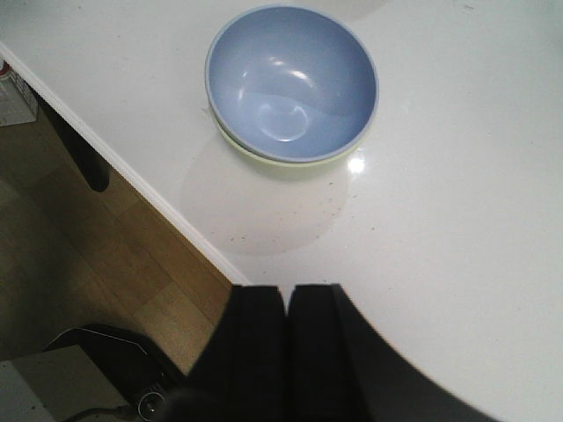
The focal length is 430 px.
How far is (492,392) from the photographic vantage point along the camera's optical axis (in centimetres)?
30.6

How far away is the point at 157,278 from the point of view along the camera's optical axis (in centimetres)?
120.1

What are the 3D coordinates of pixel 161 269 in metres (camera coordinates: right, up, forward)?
(-0.327, -0.191, 1.211)

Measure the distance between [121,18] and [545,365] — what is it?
1.616 feet

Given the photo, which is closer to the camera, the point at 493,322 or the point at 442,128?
the point at 493,322

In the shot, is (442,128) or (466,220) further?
(442,128)

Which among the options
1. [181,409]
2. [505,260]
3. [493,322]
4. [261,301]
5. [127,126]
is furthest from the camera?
[127,126]

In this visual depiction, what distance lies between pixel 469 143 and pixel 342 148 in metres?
0.152

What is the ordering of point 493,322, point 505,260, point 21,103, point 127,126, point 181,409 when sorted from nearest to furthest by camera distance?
point 181,409, point 493,322, point 505,260, point 127,126, point 21,103

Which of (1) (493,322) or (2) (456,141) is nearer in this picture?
(1) (493,322)

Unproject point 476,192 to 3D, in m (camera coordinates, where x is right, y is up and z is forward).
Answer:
(0.171, 0.007, 0.377)

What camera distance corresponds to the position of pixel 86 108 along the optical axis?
0.402 m

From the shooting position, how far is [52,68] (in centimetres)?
42.1

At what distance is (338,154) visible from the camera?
0.319m

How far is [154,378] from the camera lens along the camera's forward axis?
3.060ft

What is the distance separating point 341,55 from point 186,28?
183mm

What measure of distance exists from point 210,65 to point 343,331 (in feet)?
0.894

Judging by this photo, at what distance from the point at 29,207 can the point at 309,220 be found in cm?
119.6

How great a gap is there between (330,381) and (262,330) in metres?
0.018

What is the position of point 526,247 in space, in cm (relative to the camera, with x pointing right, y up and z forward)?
(20.2, -3.8, 35.6)

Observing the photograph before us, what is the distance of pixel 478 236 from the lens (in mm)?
359

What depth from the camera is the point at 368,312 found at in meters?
0.328

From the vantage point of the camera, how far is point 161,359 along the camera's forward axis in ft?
3.318
